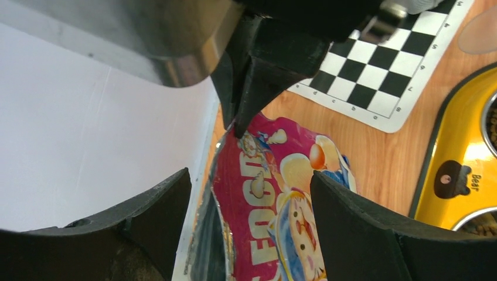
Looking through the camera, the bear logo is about 32 cm away.
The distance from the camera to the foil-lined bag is 17 cm.
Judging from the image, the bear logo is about 5 cm long.
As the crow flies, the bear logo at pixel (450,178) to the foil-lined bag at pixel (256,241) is 29 cm.
